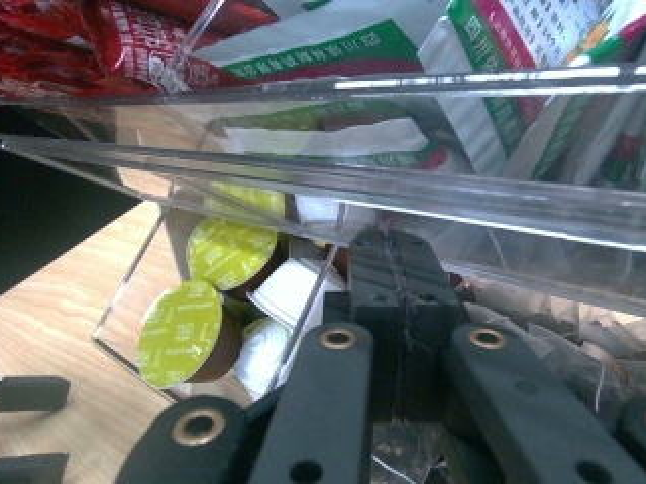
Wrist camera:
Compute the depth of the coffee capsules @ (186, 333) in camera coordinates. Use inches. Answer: 8.2 in
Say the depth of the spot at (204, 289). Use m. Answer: 0.219 m
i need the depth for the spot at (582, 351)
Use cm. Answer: 15.9 cm
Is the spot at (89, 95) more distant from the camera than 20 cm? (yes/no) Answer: no
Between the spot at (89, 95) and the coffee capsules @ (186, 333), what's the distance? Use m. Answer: 0.111 m
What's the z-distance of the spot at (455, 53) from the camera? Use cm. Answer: 8.3 cm
